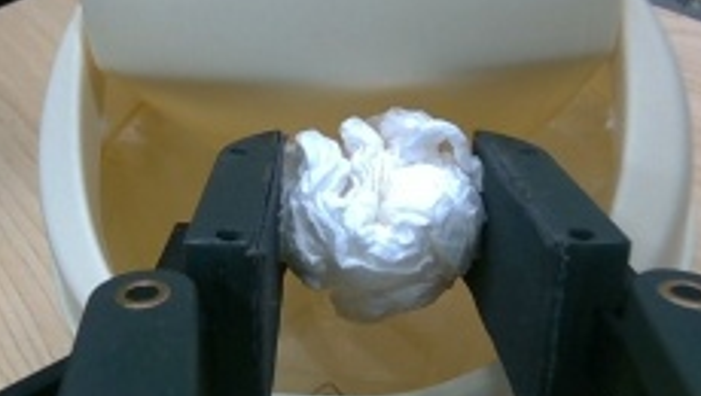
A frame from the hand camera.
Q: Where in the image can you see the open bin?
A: x=653, y=144
